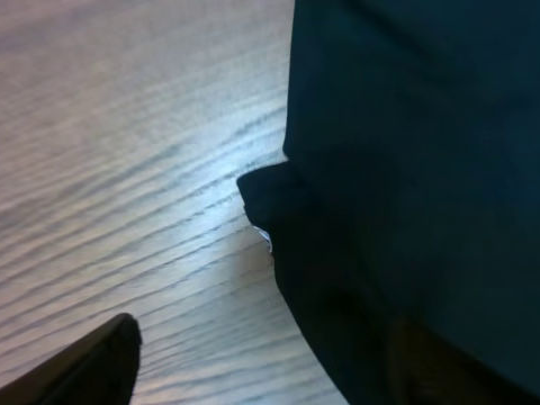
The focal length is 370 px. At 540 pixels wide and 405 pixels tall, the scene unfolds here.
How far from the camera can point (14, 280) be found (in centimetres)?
20.7

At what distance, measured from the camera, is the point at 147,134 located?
20.0 centimetres

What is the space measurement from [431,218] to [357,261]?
4.6 centimetres

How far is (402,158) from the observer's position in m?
0.196

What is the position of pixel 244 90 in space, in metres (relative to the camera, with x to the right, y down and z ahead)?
(-0.014, -0.060, 0.197)

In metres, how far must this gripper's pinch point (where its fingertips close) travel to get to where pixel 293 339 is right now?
0.119

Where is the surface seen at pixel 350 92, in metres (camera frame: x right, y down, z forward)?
(0.042, -0.058, 0.193)

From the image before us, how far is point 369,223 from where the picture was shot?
19.7 cm

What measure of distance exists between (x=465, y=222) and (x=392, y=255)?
0.044 m

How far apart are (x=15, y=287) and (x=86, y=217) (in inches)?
2.37

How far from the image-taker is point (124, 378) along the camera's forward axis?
0.085 meters

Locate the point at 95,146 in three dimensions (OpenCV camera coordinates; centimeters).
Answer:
(-9.7, -3.1, 20.1)

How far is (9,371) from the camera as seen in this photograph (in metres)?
0.211

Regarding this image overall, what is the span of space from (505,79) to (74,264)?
255 millimetres

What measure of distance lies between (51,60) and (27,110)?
0.102 feet

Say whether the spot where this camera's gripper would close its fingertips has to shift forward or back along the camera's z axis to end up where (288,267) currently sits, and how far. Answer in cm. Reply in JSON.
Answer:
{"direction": "forward", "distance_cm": 10.6}

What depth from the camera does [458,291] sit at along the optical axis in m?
0.200

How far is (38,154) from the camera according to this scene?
0.662ft

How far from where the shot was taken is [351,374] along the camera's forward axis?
19.9 centimetres

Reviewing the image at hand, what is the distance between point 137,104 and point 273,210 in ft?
0.312

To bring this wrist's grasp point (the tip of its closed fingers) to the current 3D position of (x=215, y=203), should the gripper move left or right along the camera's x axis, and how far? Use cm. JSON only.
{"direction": "left", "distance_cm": 2.8}

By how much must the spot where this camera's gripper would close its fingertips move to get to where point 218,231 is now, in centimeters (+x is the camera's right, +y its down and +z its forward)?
(-2.6, -1.9, 10.7)
